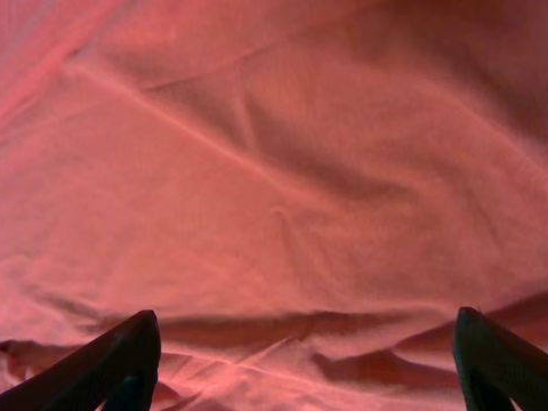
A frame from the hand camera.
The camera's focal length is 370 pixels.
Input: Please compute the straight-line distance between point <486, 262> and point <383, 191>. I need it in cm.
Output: 6.3cm.
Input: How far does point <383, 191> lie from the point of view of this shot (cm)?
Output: 19.3cm.
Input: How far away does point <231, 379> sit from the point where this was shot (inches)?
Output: 10.9in.
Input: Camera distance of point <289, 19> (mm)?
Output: 196mm.
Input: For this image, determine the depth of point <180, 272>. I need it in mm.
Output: 275mm.
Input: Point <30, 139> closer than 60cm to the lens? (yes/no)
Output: Yes.
